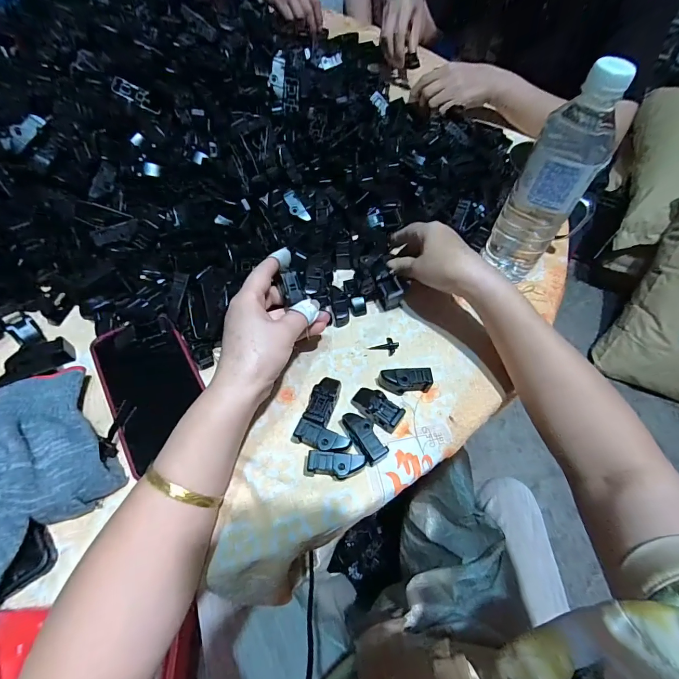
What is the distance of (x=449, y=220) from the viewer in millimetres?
440

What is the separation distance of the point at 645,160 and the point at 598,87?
1456mm

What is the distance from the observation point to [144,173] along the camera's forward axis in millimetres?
406

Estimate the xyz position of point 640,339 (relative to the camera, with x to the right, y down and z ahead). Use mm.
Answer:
(1049, 1, 1223)

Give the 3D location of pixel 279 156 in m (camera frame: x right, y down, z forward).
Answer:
(-0.070, -0.215, 0.447)

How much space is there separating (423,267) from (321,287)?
4.31 inches

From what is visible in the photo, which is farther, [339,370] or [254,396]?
[339,370]

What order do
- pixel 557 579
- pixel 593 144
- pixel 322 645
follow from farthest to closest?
pixel 557 579, pixel 322 645, pixel 593 144

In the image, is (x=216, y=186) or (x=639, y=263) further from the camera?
(x=639, y=263)

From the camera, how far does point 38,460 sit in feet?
0.908

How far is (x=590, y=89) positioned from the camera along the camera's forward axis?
297 mm

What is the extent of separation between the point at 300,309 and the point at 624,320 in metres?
1.453

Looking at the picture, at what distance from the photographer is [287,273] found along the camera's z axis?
327mm

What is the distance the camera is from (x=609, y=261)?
4.830 feet

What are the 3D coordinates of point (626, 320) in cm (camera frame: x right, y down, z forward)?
(104.0, -6.6, 127.7)

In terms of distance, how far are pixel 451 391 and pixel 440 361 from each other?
0.114ft

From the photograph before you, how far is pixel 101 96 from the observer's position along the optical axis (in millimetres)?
409

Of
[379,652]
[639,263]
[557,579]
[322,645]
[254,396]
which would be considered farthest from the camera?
[639,263]

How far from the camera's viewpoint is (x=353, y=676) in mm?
340

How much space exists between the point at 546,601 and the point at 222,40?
826 millimetres

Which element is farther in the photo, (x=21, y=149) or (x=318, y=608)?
(x=318, y=608)

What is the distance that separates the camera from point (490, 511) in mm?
584
